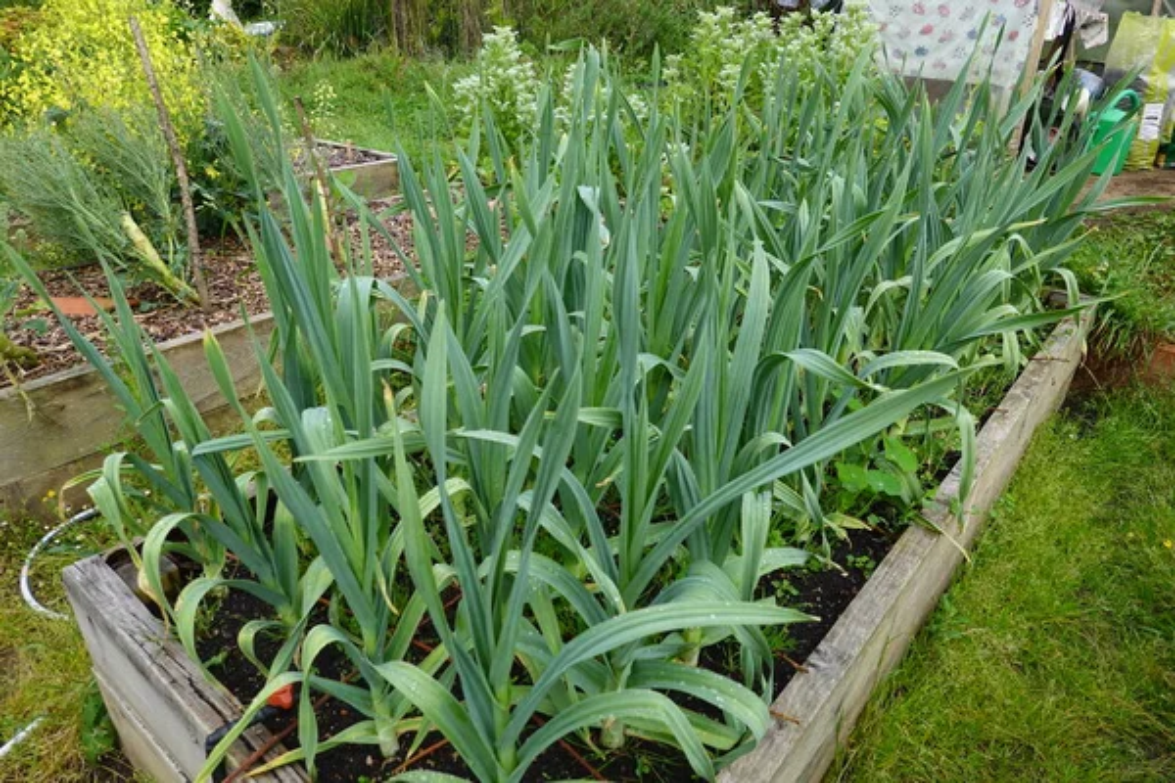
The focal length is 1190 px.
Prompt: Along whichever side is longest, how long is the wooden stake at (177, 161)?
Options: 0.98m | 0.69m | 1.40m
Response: 0.98m

